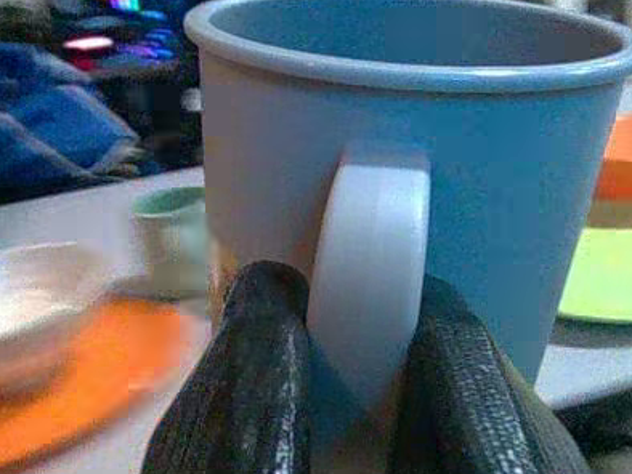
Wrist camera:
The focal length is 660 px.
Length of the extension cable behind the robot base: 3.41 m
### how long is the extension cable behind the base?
3.41 m

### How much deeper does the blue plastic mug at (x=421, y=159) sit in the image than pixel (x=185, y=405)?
Roughly 2.3 cm

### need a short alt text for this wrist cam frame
Close-up of dark gripper fingers around the handle of a blue-grey mug, with colourful dishes on a pale table behind.

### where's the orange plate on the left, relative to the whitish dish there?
The orange plate is under the whitish dish.

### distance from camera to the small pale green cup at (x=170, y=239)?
Roughly 49.8 cm

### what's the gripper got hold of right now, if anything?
a mug, by its handle

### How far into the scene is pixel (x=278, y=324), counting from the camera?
Roughly 7.5 cm

